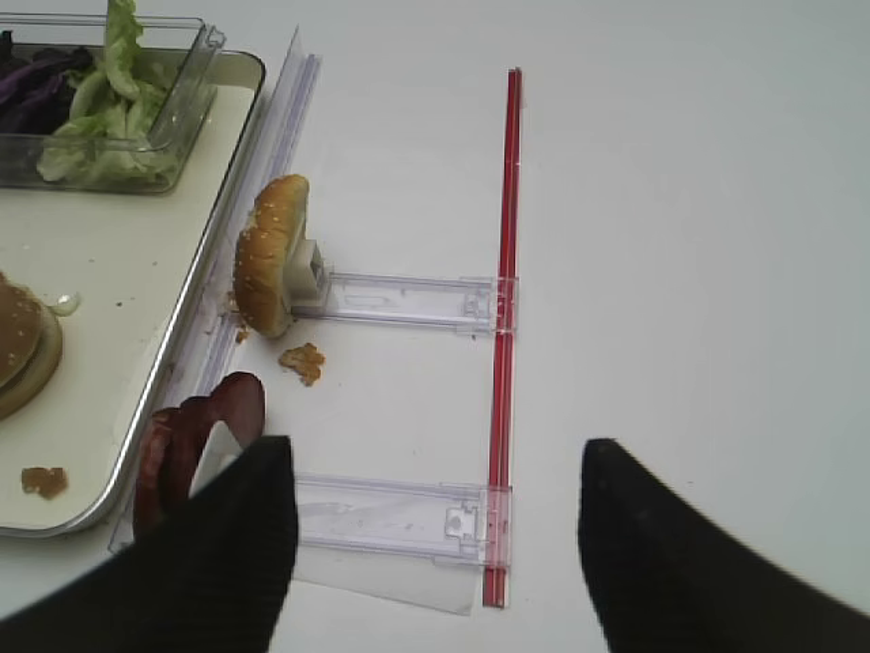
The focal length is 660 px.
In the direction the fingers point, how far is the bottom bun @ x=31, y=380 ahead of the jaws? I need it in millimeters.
223
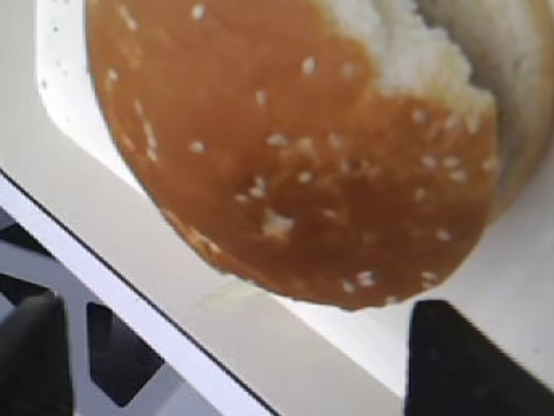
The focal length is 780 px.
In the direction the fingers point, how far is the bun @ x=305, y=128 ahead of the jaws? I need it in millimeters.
23
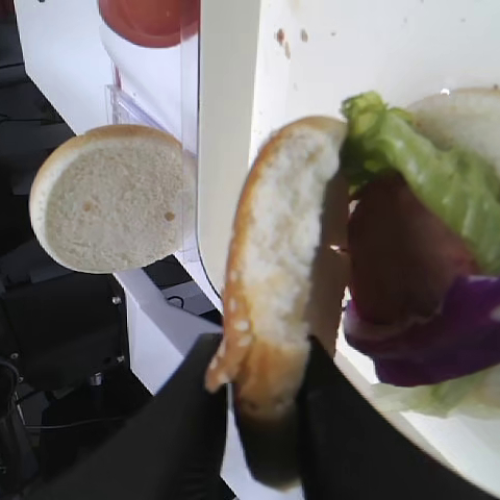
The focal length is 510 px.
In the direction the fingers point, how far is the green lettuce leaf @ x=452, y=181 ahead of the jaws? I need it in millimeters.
14
